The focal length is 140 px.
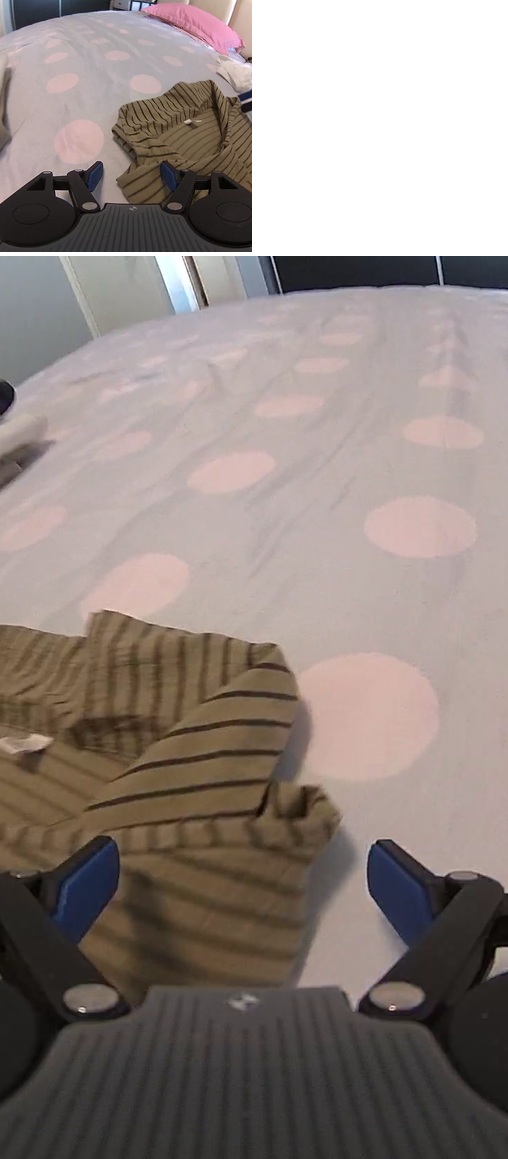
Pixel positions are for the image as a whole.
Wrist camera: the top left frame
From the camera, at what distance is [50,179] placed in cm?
8.0

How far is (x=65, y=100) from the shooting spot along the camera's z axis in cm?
24.1

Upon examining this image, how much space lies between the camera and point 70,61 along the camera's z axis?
334 mm

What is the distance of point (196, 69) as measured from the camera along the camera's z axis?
0.396m

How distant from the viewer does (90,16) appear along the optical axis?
0.788 metres

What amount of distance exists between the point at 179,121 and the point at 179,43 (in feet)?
1.669

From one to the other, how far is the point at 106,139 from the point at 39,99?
157mm

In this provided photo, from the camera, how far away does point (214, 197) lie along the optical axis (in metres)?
0.057

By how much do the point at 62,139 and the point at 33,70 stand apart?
9.60 inches

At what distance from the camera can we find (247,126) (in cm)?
23.4

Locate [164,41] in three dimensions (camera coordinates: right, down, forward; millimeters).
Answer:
(158, -356, 525)

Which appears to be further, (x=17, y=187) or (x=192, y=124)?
(x=192, y=124)

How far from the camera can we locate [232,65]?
37.5 cm

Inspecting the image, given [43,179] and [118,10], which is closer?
[43,179]

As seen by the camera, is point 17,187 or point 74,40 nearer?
point 17,187

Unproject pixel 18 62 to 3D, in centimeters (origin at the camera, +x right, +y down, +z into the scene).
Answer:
(-34.2, -20.2, 33.5)

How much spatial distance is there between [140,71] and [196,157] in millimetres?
235
